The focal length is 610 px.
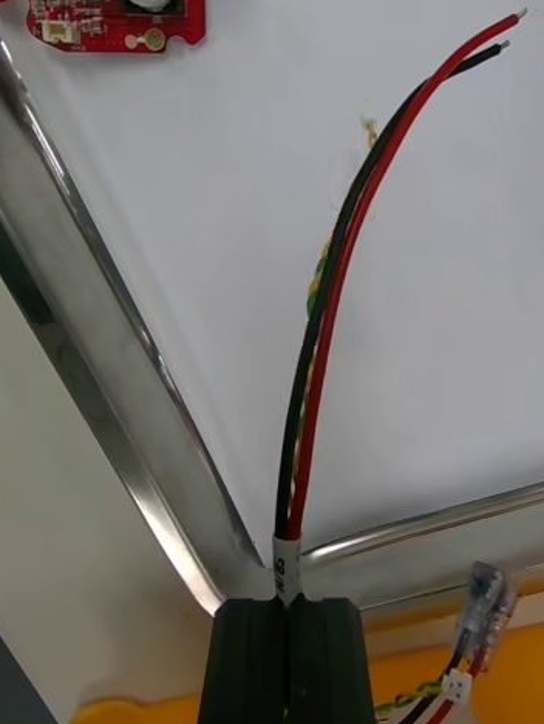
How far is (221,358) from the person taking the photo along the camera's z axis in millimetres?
218

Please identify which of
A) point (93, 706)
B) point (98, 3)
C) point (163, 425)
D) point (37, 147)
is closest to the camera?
point (98, 3)

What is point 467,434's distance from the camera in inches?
8.60

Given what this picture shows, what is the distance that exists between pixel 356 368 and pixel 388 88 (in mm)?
92

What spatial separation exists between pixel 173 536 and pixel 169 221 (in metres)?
0.109

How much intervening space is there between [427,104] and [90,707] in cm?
30.3

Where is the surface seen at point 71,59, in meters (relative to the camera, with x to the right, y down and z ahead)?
(-0.062, -0.094, 0.183)

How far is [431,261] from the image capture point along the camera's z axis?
19.5cm

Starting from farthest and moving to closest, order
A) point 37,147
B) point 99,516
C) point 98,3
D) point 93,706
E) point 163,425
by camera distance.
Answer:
point 93,706
point 99,516
point 163,425
point 37,147
point 98,3

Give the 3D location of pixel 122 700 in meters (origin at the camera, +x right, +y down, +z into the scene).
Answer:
(-0.071, 0.162, 0.304)

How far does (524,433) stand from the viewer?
216 mm

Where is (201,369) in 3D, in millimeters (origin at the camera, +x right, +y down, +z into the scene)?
(-25, 2, 221)

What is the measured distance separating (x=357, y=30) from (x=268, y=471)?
0.154m

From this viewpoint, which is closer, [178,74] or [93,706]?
[178,74]

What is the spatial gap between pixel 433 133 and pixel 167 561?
0.653 feet

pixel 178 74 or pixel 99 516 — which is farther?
pixel 99 516

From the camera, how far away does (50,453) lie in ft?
0.821

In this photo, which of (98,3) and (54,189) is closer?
(98,3)

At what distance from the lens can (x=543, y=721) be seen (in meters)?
0.208

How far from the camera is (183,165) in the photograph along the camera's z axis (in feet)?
0.630

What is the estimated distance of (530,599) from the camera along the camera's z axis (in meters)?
0.248

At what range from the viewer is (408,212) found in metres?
0.189

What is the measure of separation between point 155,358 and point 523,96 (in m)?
0.146
